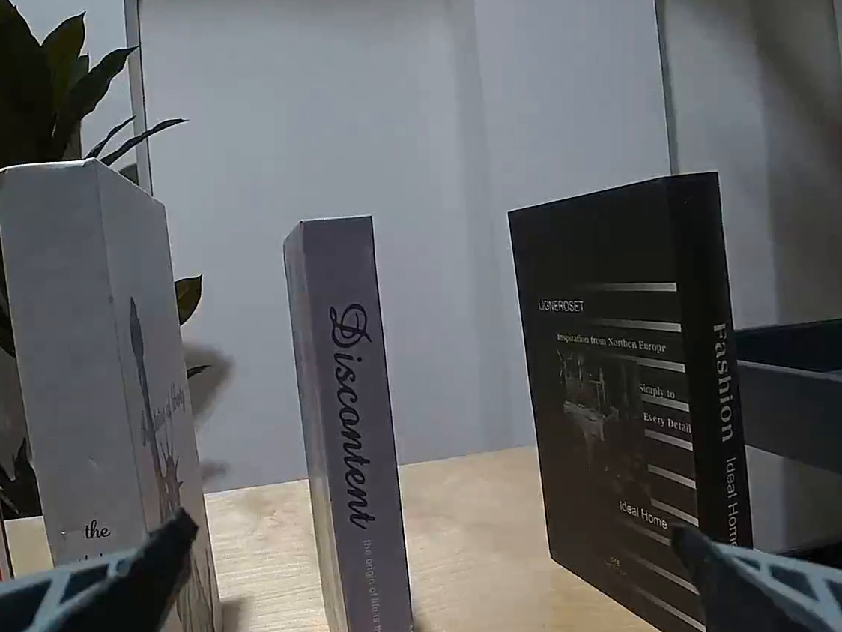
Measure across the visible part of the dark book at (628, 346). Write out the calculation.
Physical span: about 24.7 cm
Opposite edges: (612, 189), (659, 627)
Span in pixels = sqrt((659 - 612)^2 + (627 - 189)^2) = 441 px
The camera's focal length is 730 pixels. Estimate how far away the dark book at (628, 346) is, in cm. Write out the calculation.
Depth = focal length * physical span / span in pixels = 730 * 24.7 / 441 = 40.9 cm
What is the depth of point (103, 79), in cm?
130.8
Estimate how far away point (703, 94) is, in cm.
209.0
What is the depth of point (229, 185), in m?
1.767
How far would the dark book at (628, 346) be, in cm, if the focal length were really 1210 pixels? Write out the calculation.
Depth = focal length * physical span / span in pixels = 1210 * 24.7 / 441 = 67.8 cm
